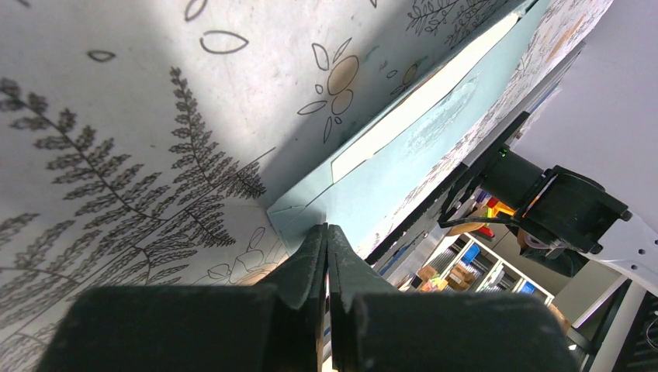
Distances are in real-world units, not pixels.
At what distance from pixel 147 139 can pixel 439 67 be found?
0.391 feet

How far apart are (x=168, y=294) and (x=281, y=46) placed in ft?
0.183

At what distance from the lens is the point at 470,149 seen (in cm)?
32.9

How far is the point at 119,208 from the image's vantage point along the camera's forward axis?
65 mm

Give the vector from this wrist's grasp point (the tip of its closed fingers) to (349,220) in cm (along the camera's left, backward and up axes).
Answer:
(-1.2, -2.8, 0.2)

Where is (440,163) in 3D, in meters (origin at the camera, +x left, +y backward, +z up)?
(-0.088, -0.268, 0.021)

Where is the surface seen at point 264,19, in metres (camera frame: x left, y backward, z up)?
(0.013, -0.064, 0.033)

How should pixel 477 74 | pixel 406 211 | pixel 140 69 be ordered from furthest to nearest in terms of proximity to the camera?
pixel 406 211 > pixel 477 74 > pixel 140 69

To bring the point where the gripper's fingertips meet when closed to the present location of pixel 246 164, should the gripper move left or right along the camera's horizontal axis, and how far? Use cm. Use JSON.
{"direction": "left", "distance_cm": 2.0}

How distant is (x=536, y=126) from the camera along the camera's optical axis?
0.699 metres

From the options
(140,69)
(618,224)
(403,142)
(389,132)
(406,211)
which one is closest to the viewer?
(140,69)

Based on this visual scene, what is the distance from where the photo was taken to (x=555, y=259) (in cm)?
44.1

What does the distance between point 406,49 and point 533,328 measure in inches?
3.99

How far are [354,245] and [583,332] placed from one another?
4.855 m

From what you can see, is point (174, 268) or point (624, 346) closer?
point (174, 268)

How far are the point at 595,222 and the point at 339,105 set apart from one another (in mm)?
406

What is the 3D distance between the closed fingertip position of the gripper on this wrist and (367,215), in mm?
55

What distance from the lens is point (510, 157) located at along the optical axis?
42.9cm

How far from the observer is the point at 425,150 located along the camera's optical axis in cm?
20.8

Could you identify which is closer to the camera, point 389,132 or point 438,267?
point 389,132

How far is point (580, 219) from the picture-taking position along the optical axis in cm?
37.7

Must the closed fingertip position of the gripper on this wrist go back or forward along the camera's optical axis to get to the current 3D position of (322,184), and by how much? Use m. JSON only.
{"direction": "back", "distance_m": 0.022}

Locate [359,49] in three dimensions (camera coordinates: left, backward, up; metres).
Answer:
(-0.008, -0.092, 0.039)

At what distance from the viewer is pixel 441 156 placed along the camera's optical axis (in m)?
0.247

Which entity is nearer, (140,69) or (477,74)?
(140,69)

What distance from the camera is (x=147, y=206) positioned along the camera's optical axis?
0.070 m

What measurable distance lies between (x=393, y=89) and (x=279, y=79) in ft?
0.194
